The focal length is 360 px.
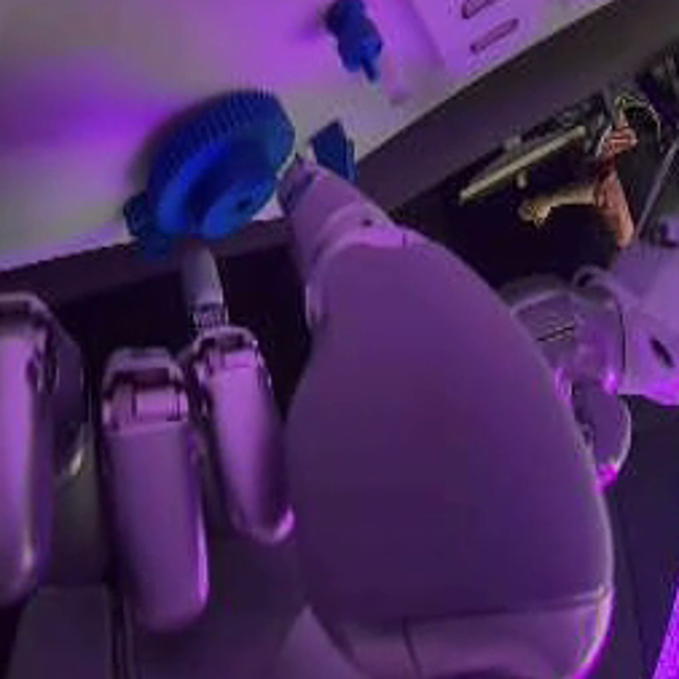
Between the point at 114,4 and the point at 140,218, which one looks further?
the point at 140,218

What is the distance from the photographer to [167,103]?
0.309 ft

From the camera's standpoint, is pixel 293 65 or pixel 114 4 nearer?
pixel 114 4

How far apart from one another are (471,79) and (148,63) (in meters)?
0.20

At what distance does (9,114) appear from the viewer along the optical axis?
0.186 feet

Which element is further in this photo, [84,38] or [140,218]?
[140,218]

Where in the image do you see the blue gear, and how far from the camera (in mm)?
[213, 162], 116 mm

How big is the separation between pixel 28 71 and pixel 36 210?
0.06 meters

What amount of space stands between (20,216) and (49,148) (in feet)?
0.11

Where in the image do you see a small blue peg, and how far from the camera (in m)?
(350, 28), 0.094 m

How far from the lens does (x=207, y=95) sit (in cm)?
10.2

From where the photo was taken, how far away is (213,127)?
0.11 meters

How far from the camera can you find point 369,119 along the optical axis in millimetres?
195

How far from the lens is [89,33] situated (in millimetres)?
55

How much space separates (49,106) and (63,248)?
92mm

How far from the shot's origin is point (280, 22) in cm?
8.8

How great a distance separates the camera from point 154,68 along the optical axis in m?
0.08

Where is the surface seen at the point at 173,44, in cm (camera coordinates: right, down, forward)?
(-4.2, -6.0, 7.4)

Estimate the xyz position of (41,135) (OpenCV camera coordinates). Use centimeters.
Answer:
(-8.0, -4.4, 7.1)
